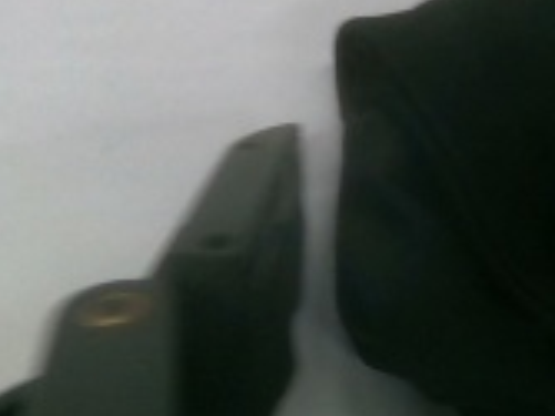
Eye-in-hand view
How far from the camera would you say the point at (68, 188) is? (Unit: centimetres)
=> 11.2
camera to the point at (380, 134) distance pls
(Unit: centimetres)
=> 9.5
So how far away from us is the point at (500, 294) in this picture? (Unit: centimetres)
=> 8.9
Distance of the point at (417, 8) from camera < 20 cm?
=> yes
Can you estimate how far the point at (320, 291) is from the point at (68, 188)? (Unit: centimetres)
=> 4.2
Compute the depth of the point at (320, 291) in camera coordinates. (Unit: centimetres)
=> 9.5
